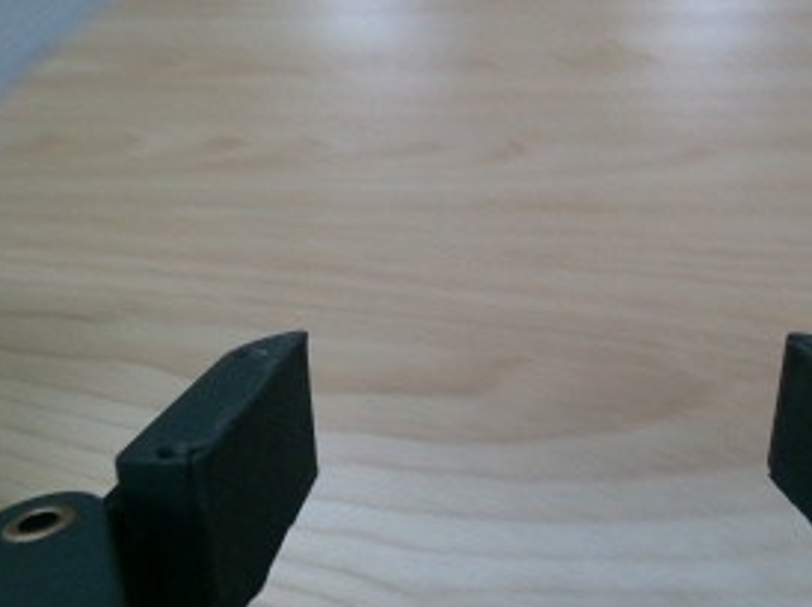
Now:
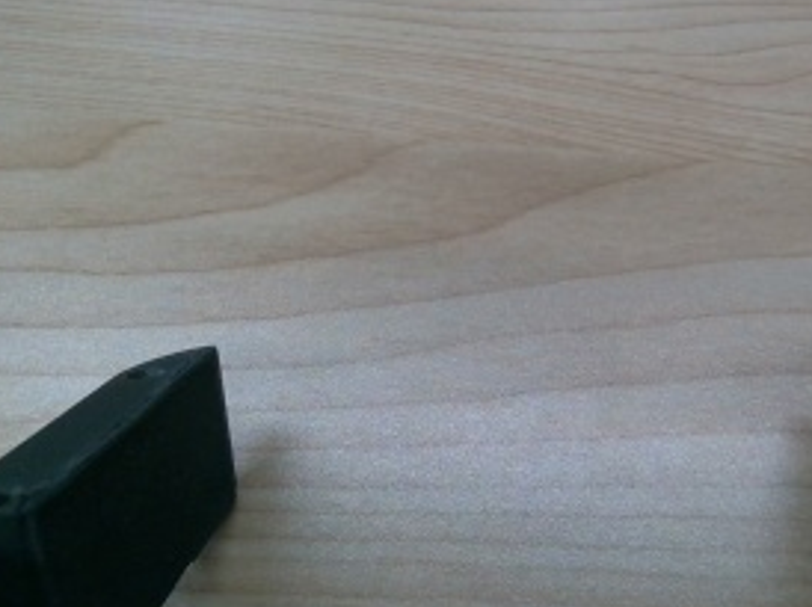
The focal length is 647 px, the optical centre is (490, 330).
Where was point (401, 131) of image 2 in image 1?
[709, 371]
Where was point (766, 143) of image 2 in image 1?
out of view
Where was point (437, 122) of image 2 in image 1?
[736, 364]
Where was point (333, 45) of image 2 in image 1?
[643, 300]
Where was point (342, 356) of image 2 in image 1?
[698, 553]
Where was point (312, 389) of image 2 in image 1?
[680, 578]
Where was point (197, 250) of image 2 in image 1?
[573, 462]
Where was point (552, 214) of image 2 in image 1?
out of view
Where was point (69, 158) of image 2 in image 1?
[467, 386]
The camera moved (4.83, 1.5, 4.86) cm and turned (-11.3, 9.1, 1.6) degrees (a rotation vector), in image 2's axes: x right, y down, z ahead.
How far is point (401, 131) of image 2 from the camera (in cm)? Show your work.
Same point in image 1: (709, 371)
Lens distortion: small
Without the rotation = (709, 371) rotated by (11.3, -9.1, -1.6) degrees = (600, 239)
Disparity in x = 600 − 401 = 199 px
Pixels from centre = 600 − 490 = 110 px
Depth = (focal length × move right − pixels from centre × move ahead) / disparity = (647 × 4.83 − 110 × 4.86) / 199 = (3125.01 − 534.6) / 199 = 2590.41 / 199 = 13.0 cm
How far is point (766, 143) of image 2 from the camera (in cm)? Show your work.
Same point in image 1: out of view, so can't triangulate
Depth ≈ 12.8 cm
